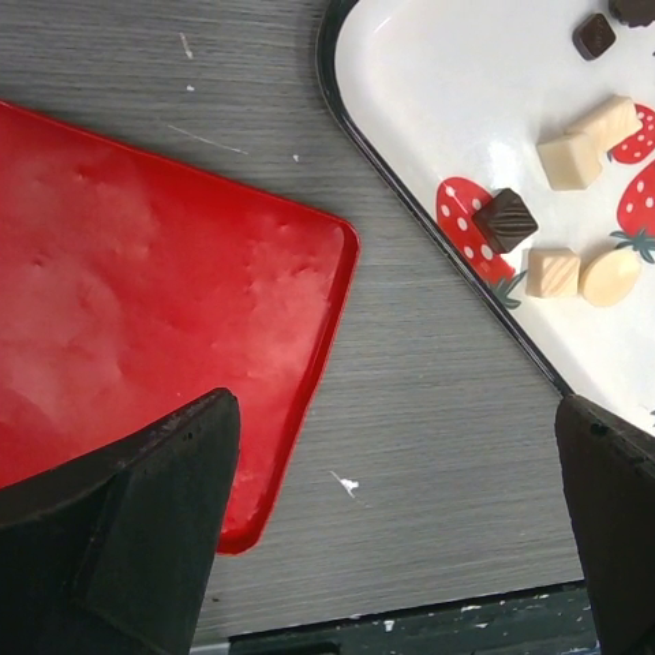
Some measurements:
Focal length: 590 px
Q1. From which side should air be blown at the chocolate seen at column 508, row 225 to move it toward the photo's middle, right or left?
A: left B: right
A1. B: right

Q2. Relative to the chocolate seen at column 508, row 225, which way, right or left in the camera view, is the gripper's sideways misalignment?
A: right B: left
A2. B: left

